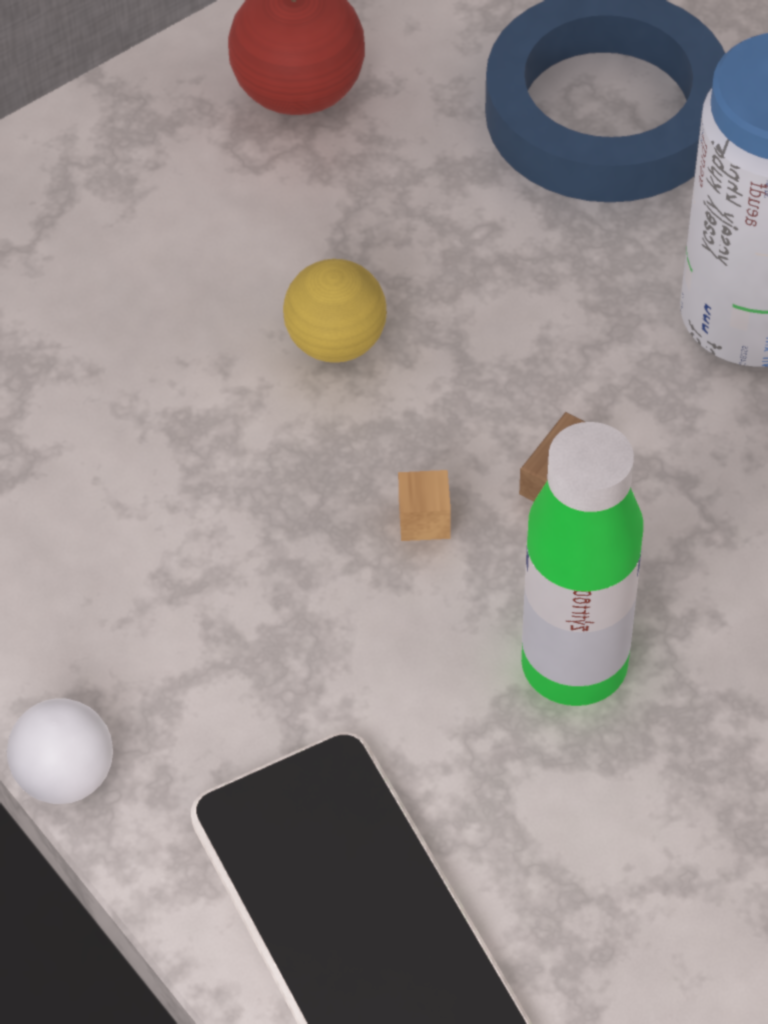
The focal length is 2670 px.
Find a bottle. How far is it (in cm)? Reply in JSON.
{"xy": [582, 568], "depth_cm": 96.4}
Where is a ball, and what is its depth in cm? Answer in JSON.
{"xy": [334, 310], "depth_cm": 110.8}
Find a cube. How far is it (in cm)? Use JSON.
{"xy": [424, 505], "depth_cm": 107.3}
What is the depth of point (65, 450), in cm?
111.7
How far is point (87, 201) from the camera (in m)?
1.20
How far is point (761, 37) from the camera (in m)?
1.05
